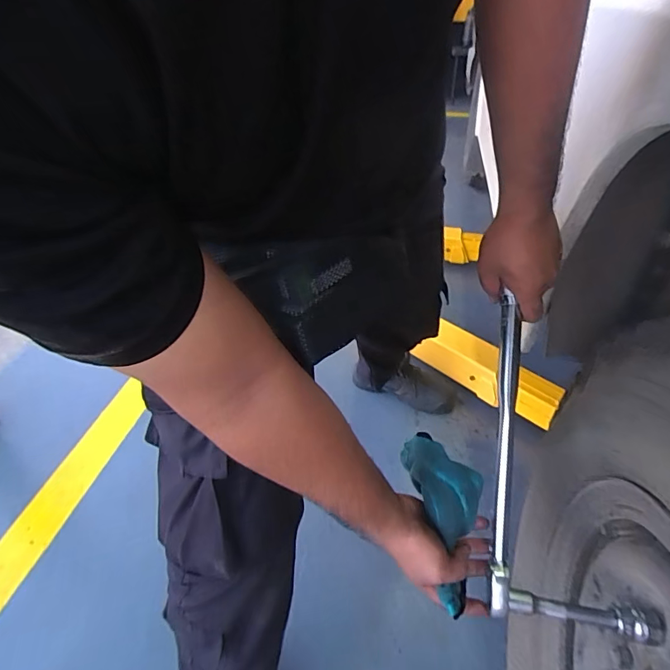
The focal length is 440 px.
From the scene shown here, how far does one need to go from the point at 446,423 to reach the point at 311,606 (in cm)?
56.6

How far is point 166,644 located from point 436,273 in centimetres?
100.2

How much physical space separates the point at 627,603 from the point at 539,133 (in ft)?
1.688

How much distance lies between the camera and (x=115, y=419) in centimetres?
114.1

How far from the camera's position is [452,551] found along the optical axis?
46.9cm

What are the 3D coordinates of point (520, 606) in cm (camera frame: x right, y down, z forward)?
(20.1, 29.6, 48.3)

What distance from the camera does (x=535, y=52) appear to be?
36.1 centimetres

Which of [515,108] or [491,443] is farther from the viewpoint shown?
[491,443]

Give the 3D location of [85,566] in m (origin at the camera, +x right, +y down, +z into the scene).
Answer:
(-0.517, 0.480, 0.918)

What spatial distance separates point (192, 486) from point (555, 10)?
51.2 cm

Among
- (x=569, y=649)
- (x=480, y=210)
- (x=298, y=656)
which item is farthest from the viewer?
(x=480, y=210)

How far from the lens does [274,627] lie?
0.552m

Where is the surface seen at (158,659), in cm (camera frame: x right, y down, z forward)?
(-38.5, 70.8, 96.7)

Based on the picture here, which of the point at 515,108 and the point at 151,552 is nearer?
the point at 515,108

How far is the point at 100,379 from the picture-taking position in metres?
1.455

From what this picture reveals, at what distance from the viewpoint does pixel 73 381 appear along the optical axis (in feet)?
4.569

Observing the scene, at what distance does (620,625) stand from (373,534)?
27.2 centimetres

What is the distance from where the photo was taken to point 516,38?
1.186ft

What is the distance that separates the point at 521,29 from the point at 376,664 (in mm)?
903

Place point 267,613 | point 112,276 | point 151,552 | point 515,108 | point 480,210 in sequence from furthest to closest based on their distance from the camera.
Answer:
point 480,210, point 151,552, point 267,613, point 515,108, point 112,276

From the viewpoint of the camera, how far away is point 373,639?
0.775 meters

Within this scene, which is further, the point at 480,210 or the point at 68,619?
the point at 480,210

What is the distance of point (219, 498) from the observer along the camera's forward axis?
41.3 cm
